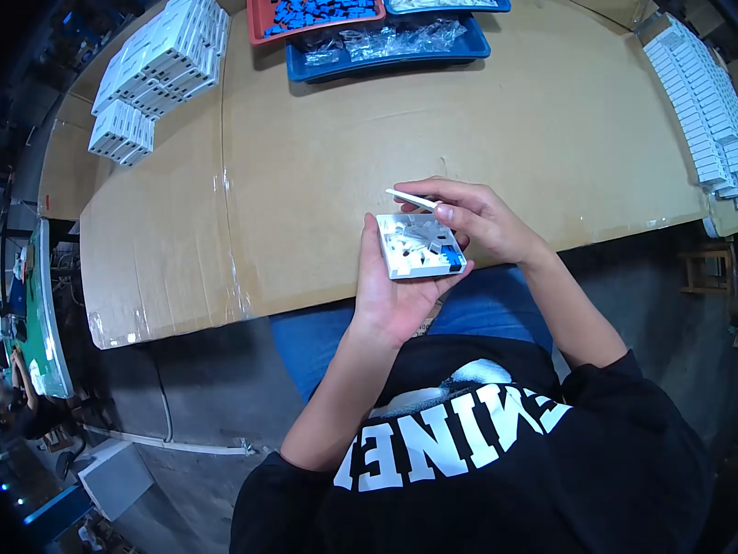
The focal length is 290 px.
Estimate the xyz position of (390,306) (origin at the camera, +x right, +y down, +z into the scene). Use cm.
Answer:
(2.2, 3.0, 29.0)

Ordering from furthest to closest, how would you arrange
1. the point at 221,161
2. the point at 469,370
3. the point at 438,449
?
the point at 221,161
the point at 469,370
the point at 438,449

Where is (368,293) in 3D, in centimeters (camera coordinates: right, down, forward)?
(-0.1, 1.7, 28.5)

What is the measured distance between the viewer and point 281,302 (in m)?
0.431

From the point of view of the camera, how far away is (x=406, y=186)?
0.977 ft

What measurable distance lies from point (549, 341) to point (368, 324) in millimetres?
328

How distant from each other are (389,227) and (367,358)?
0.503 feet

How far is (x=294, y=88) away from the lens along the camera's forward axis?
0.421 metres

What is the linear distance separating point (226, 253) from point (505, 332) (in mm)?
476

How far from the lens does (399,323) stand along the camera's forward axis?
0.290m

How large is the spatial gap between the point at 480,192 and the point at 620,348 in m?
0.298

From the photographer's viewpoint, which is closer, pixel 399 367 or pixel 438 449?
pixel 438 449

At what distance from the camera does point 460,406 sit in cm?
27.4

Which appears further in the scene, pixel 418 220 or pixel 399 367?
pixel 399 367

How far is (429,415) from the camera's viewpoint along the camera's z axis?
0.899 feet

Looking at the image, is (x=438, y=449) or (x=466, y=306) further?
(x=466, y=306)

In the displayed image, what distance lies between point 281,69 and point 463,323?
0.583 metres

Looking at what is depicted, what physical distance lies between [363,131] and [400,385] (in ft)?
1.286

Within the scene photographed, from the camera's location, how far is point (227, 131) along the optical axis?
43.4cm

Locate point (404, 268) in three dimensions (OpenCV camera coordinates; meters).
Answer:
(0.037, -0.009, 0.294)

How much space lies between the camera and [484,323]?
0.429m

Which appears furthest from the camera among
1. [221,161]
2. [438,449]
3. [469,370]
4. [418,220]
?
[221,161]

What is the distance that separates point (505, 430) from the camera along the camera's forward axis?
0.764 feet
